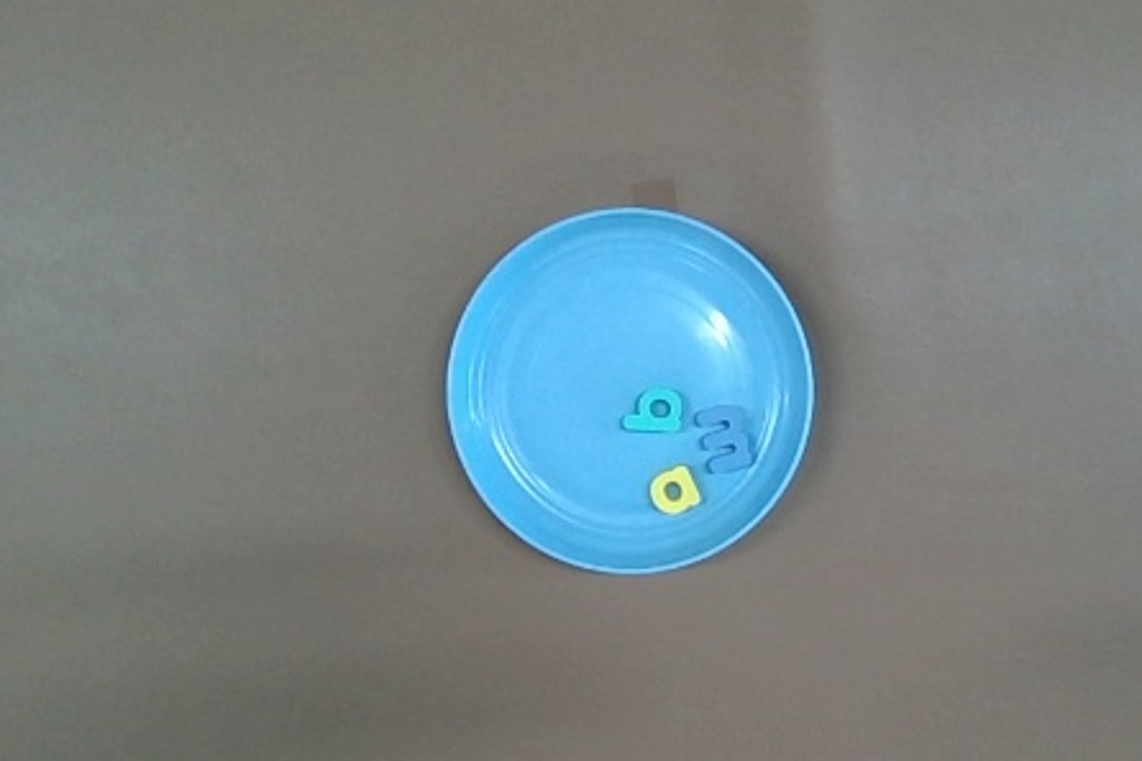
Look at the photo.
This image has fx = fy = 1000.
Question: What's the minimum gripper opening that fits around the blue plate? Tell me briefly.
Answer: Measured across, the blue plate comes to 19.8 cm.

